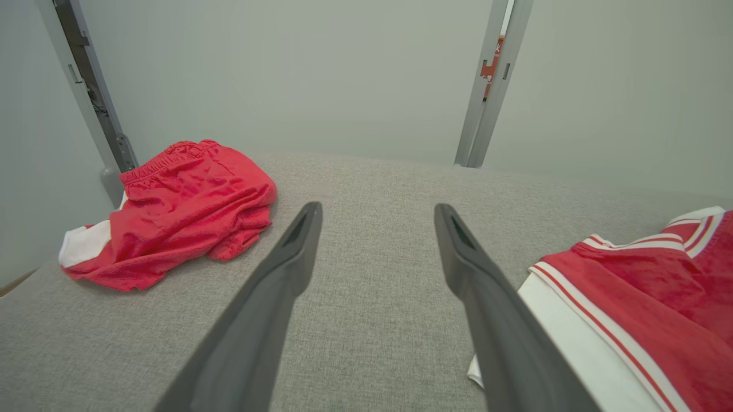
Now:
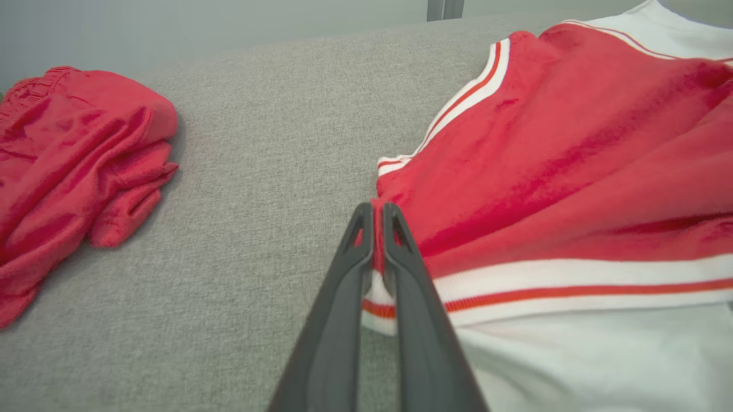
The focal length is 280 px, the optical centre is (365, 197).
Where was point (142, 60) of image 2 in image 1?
[235, 135]
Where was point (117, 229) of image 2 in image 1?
[230, 250]
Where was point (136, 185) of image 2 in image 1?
[249, 228]
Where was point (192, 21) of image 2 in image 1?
[283, 120]
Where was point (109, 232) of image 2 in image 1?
[225, 251]
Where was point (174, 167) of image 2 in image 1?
[270, 223]
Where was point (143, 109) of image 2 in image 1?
[267, 185]
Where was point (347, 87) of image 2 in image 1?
[387, 201]
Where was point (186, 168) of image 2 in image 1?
[275, 225]
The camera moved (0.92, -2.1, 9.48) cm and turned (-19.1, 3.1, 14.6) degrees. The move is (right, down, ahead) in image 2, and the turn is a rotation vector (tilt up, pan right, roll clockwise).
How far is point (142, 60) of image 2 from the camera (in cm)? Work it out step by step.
In image 1: (235, 135)
Lens distortion: too large to triangulate
Depth by eye ≈ 55.8 cm
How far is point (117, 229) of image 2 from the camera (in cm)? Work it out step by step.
In image 1: (230, 250)
Lens distortion: too large to triangulate
Depth by eye ≈ 14.4 cm
